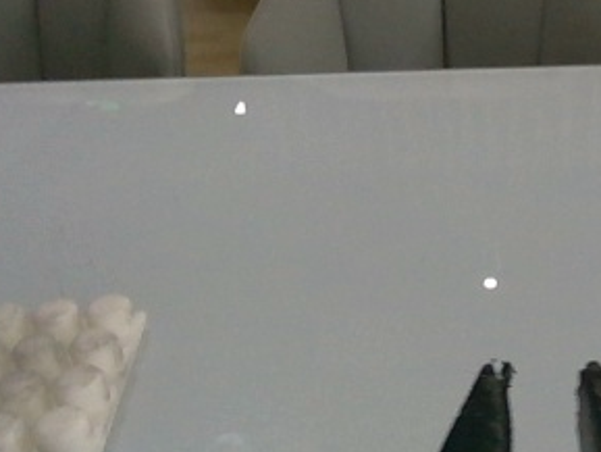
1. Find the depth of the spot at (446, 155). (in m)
0.718 metres.
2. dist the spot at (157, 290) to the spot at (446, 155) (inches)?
11.0 inches.
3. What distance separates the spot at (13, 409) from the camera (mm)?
455 millimetres.
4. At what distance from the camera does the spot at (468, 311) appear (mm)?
526 millimetres.
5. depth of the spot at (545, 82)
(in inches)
32.9 inches.
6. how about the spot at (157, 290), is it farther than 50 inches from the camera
No.
